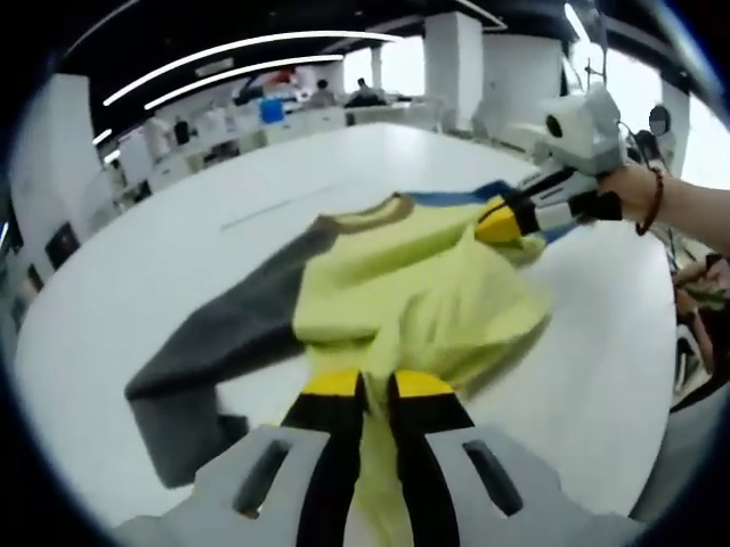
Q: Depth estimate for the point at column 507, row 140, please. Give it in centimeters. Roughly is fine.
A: It's roughly 332 cm from the lens.
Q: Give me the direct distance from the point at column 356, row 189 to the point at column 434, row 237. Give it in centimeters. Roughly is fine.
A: roughly 19 cm
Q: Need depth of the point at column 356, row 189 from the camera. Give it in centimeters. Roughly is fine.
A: It's about 37 cm away.
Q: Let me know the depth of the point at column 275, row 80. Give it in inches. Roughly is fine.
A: About 160 in.
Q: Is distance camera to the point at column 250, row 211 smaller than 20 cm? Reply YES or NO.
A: NO.
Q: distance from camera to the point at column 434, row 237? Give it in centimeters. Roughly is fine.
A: Approximately 23 cm.
